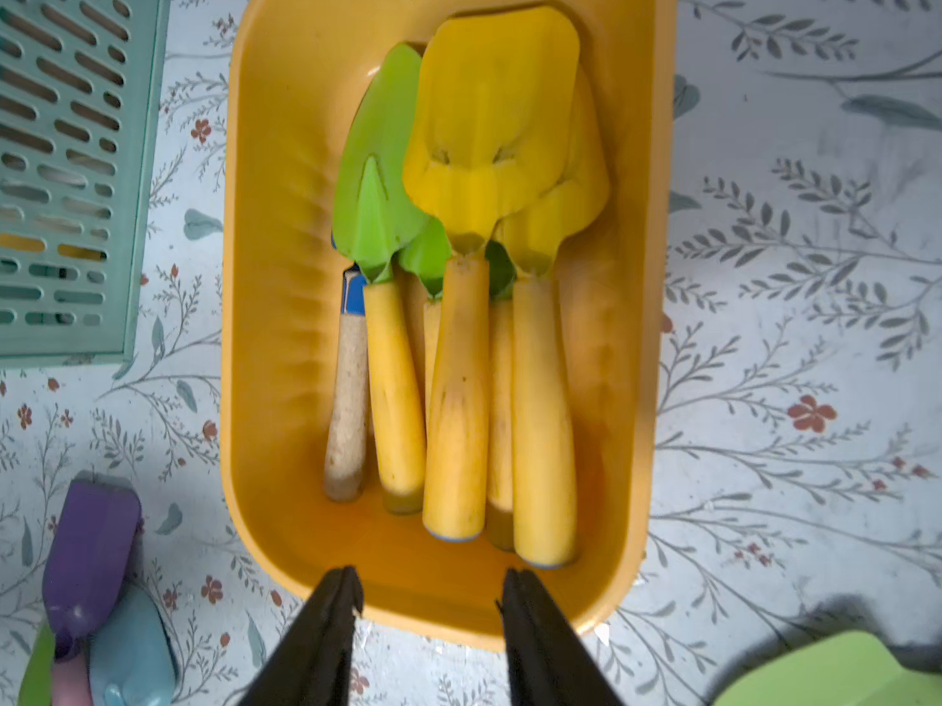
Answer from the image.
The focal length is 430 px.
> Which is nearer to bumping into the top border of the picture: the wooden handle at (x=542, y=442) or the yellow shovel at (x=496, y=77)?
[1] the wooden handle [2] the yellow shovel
[2]
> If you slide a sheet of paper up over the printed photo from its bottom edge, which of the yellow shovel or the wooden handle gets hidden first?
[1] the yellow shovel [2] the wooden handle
[2]
